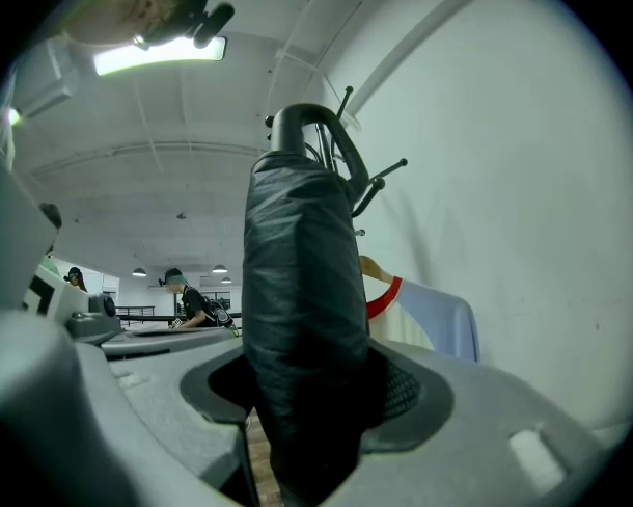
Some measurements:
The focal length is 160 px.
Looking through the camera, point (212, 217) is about 141.8 inches away.
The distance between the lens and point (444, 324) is 9.7 inches.
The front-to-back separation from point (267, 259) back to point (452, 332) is 6.4 inches.
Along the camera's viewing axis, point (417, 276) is 18.9 inches out.
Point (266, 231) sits 2.9 inches from the camera.
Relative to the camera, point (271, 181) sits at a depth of 3.5 inches.
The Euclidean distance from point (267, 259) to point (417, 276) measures 22.0 inches.
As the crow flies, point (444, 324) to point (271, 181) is 14.8 inches.
